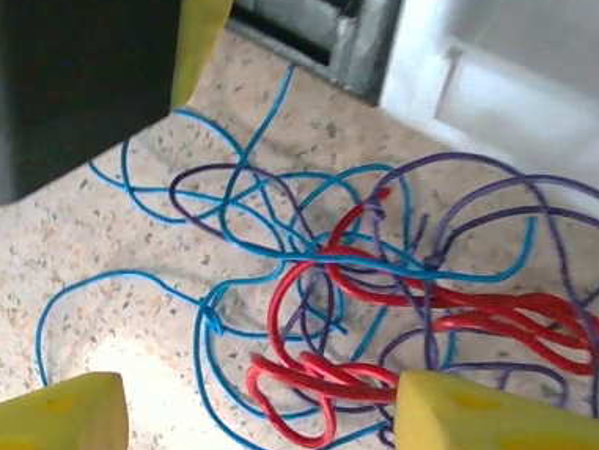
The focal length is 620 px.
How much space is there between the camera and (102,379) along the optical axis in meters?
0.086

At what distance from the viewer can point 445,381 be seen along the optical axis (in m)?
0.088

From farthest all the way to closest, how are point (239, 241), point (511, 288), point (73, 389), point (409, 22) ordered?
1. point (239, 241)
2. point (511, 288)
3. point (409, 22)
4. point (73, 389)

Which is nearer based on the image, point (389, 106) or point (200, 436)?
point (389, 106)

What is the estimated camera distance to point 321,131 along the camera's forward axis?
0.200 m

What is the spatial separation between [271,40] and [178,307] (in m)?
0.096

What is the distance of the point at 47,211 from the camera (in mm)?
231

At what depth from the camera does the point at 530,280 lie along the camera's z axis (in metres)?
0.179

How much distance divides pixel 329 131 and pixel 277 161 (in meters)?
0.020

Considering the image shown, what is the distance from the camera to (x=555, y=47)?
17.8 centimetres

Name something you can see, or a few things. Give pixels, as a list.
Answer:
- cables [485,313]

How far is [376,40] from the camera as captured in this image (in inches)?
5.85

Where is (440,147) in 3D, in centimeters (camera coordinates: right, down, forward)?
(4.2, -2.4, 18.9)

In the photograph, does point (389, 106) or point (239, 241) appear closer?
point (389, 106)

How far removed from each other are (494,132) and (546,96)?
1.5cm

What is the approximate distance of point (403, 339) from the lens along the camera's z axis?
18.7 centimetres

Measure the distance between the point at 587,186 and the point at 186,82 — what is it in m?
0.094

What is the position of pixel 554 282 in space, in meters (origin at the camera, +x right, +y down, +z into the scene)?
(0.070, 0.016, 0.178)
